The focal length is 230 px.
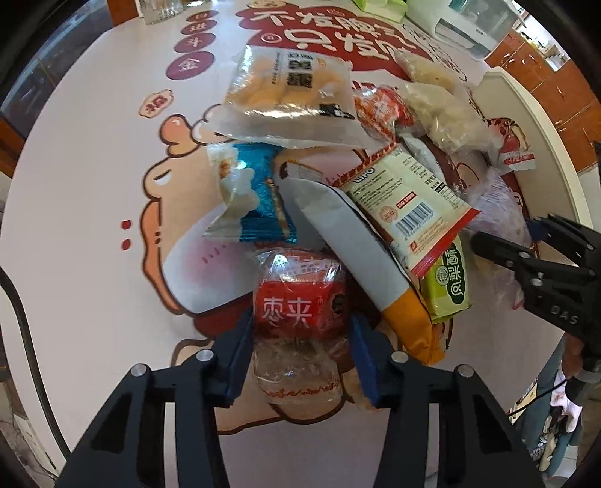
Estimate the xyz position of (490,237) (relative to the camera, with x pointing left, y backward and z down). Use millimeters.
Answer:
(-136, -122, -12)

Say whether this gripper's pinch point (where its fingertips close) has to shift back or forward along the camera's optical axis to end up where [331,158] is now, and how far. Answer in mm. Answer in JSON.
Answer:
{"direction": "forward", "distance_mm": 26}

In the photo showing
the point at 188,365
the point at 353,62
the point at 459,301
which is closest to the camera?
the point at 188,365

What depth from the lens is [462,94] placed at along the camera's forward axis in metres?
0.229

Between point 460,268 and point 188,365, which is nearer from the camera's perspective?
point 188,365

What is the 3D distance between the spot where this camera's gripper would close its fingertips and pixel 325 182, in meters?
0.086

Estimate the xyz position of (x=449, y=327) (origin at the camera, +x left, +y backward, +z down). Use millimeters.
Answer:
(-118, -146, 57)

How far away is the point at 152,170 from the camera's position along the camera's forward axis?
0.446ft

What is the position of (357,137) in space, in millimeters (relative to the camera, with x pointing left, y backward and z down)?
(-37, -129, -74)

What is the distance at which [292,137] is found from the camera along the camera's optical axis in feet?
0.406

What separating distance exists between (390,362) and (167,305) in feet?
0.405

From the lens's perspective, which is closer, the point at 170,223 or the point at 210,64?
the point at 170,223

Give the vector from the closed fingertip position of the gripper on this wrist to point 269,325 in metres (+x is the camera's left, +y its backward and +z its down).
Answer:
(0.014, 0.022, 0.000)

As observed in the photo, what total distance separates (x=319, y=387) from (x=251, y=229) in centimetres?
9.4

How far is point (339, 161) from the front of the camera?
157 mm

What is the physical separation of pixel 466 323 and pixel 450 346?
0.085 feet

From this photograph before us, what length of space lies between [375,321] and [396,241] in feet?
0.164

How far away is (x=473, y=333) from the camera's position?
149 millimetres

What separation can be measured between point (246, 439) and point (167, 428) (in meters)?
0.056

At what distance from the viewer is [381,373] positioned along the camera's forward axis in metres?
0.070

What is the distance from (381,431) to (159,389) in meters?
0.150

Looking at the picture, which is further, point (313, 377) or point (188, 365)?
point (313, 377)

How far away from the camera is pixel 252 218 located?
115 millimetres

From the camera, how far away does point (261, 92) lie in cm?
11.2

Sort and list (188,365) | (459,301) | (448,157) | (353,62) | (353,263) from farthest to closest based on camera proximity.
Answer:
(353,62), (448,157), (459,301), (353,263), (188,365)

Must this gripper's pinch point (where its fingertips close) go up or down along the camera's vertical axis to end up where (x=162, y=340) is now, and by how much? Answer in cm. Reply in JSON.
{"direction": "down", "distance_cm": 1.8}

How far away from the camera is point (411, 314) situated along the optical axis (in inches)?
4.07
